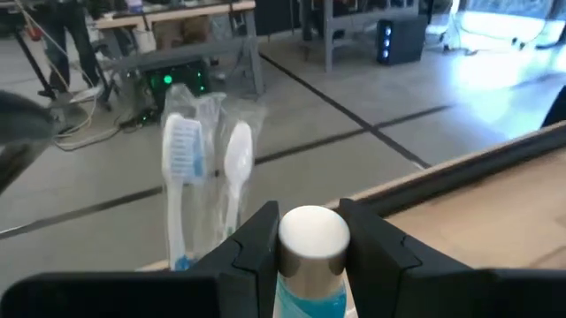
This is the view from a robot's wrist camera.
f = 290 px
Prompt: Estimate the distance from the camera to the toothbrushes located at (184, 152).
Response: 0.12m.

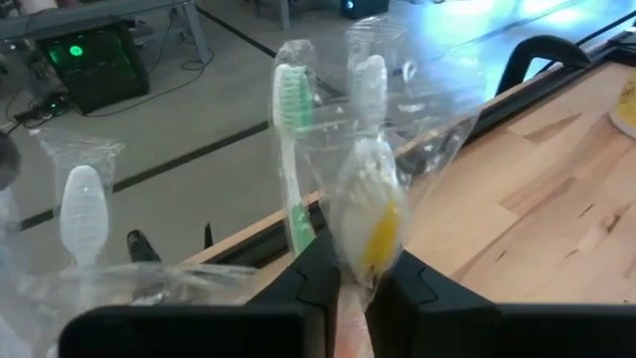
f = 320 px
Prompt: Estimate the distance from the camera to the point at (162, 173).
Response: 1.78m.

